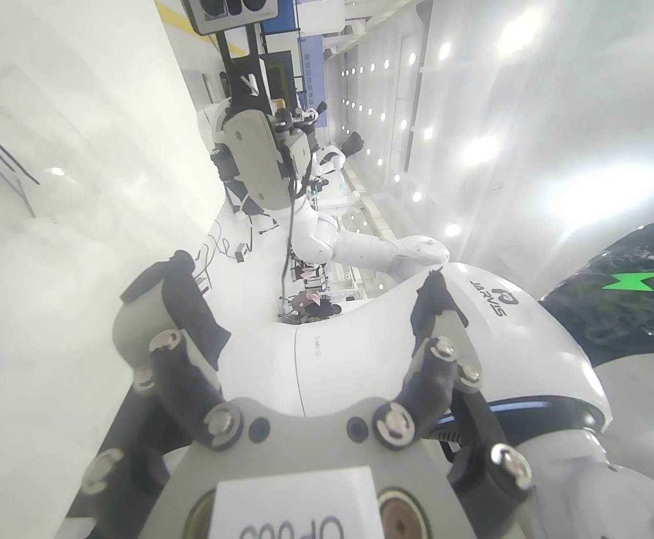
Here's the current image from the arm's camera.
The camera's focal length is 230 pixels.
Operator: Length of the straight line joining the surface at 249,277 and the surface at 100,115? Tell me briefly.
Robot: Around 2.7 m.
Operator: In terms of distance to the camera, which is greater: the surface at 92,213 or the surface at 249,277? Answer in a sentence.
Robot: That would be the surface at 249,277.
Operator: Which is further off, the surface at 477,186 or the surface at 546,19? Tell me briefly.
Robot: The surface at 477,186.
